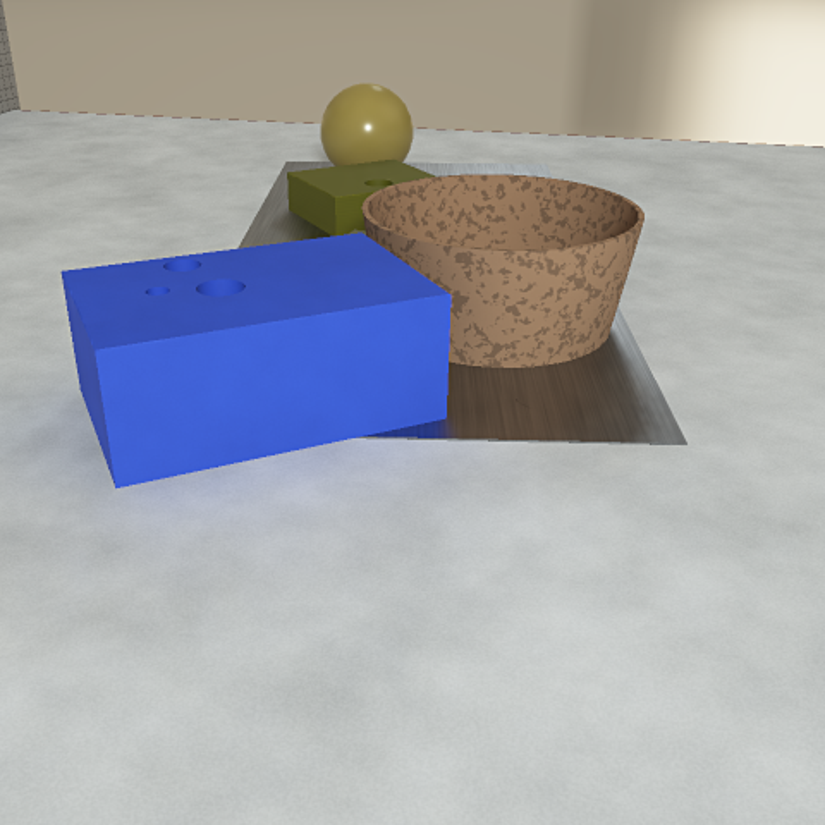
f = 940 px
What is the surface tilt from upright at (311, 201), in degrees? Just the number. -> 0
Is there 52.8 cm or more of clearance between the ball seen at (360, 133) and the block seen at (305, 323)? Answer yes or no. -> no
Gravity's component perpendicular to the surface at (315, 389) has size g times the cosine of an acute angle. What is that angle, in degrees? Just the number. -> 90
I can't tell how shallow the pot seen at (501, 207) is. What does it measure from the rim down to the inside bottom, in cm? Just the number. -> 5.1
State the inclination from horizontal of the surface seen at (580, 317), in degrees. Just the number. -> 81
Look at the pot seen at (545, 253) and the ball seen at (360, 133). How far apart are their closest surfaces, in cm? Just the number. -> 18.6
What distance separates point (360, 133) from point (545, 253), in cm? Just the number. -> 31.3
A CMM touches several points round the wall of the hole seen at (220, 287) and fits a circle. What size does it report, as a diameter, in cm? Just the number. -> 1.8
